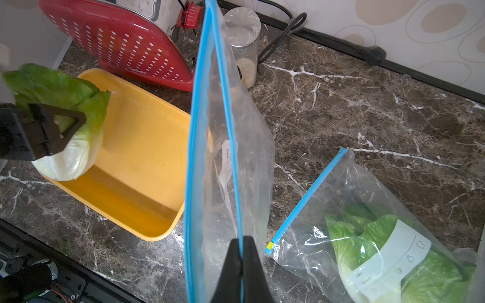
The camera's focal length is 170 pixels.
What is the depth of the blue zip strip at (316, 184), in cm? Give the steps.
Real size ≈ 26.4 cm
Endpoints: (266, 253), (344, 148)
Size in pixels = √((344 − 266)² + (253 − 148)²) = 131 px
Distance from the camera = focal length × real size / size in pixels = 170 × 26.4 / 131 = 34.3 cm
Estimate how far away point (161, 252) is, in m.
0.398
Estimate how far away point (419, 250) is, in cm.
27.4
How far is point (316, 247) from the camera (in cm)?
32.3
